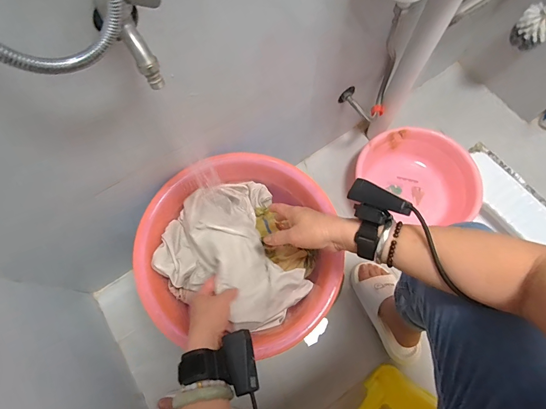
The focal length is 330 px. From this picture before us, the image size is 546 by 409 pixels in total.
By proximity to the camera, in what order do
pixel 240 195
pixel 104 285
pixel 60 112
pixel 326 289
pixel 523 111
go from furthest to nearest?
pixel 523 111
pixel 104 285
pixel 240 195
pixel 326 289
pixel 60 112

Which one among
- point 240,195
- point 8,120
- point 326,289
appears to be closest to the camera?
point 8,120

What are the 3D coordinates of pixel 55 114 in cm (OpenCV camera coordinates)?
(-25.7, -10.6, 37.8)

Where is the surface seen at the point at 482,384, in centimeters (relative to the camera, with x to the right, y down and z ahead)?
(23.5, 20.2, 37.8)

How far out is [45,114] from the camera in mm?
368

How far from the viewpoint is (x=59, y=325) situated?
602mm

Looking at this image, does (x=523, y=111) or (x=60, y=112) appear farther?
(x=523, y=111)

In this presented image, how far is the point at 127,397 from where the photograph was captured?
25.46 inches

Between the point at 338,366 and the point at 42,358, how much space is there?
1.968ft

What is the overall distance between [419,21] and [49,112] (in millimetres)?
650

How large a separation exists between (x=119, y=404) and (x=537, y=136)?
125.6 cm

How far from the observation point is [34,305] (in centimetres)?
57.7

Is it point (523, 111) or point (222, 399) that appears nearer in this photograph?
point (222, 399)

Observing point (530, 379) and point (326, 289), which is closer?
point (530, 379)

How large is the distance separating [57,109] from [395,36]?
0.648 meters

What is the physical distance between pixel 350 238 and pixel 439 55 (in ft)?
2.996

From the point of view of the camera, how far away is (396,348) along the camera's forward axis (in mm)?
740

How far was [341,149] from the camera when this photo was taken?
0.974 metres

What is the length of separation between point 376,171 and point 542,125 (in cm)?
48.4

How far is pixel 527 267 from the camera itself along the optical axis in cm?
31.5

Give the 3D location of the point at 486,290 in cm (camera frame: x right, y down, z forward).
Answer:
(21.0, 8.6, 33.2)

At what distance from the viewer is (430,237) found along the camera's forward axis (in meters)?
0.361

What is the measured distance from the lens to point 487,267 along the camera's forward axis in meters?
0.331
